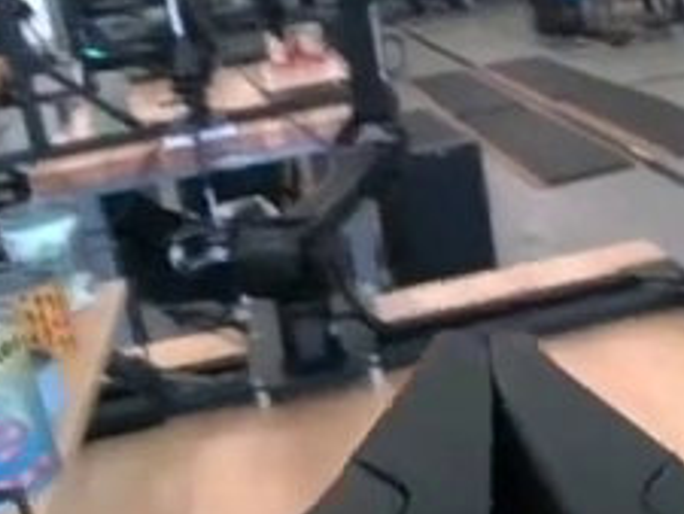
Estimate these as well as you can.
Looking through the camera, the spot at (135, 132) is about 228.9 centimetres away.
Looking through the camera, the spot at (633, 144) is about 440.8 centimetres away.
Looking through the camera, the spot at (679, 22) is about 634.7 centimetres away.
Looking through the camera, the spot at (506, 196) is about 409.9 centimetres away.
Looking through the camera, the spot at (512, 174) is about 433.6 centimetres away.
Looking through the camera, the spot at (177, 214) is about 270.4 centimetres away.
